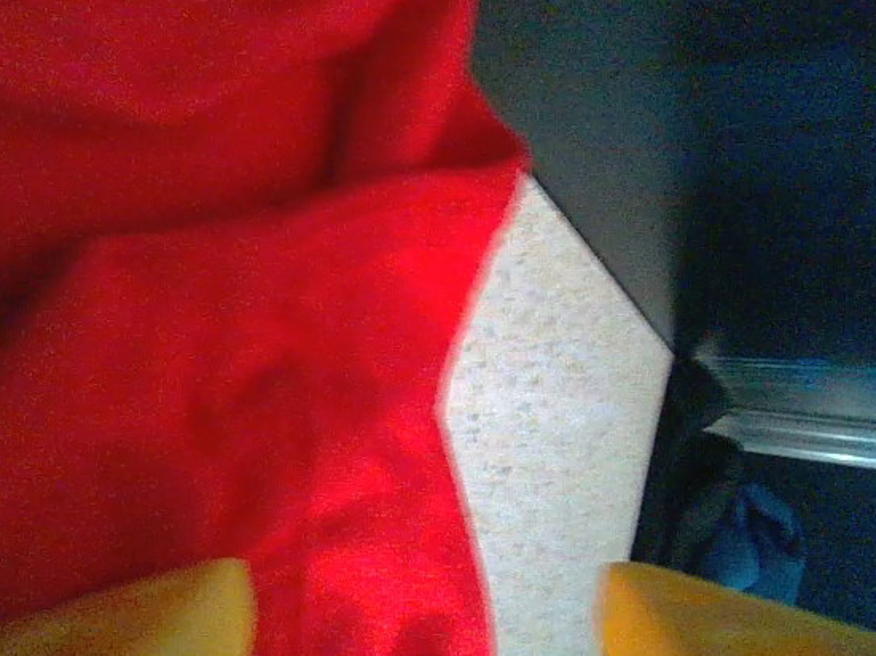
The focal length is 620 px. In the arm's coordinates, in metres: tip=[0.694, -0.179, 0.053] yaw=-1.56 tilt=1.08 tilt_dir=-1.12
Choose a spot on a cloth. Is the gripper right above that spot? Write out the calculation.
Cloth: at (754, 554)
Going straight down, the gripper lands at: (272, 549)
Gap right in the image: about 0.351 m
Gap up in the image: about -0.111 m
Image right, in the arm's axes = (cos(yaw), sin(yaw)) = (cos(-1.56), sin(-1.56)) = (0.011, -1.000)
Image up, in the arm's axes = (-sin(yaw), cos(yaw)) = (1.000, 0.011)
Move = gap right * image right + gap up * image up = 0.351 * (0.011, -1.000) + (-0.111) * (1.000, 0.011) = (-0.107, -0.352) m
New position = tip + move = (0.694, -0.179) + (-0.107, -0.352) = (0.587, -0.531) m
Distance to move = sqrt((-0.107)^2 + (-0.352)^2) = 0.368 m
Lined up (within 0.02 m)? 0.368 >= 0.02, so no
